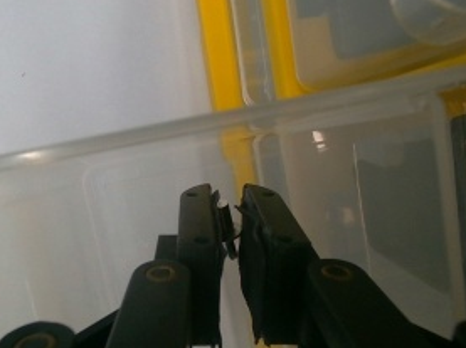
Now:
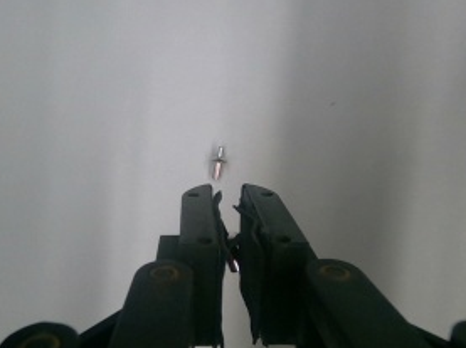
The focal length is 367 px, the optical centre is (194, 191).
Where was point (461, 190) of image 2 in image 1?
[158, 117]
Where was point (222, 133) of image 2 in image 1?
out of view
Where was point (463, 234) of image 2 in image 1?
[172, 152]
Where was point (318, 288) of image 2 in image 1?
on the gripper
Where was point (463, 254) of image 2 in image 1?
[177, 169]
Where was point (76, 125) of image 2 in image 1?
out of view
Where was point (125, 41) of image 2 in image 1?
out of view
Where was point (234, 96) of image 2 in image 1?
out of view
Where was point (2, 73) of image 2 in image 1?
out of view
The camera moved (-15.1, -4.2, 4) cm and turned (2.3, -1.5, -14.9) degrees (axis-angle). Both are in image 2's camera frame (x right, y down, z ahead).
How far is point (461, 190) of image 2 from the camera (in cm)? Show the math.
Same point in image 1: (158, 117)
Lens distortion: small
With the camera's turn undone = (158, 117) rotated by (-2.3, 1.5, 14.9) degrees = (186, 127)
Disparity in x = 186 - 461 = -275 px
Pixels from centre = 186 - 194 = -8 px
Depth = (focal length * move right - pixels from centre * move ahead) / disparity = (367 * (-15.1) - (-8) * 4) / (-275) = (-5541.7 - (-32)) / (-275) = -5509.7 / (-275) = 20.0 cm
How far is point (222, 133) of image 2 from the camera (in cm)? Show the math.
Same point in image 1: out of view, so can't triangulate
Depth by eye: about 19.2 cm
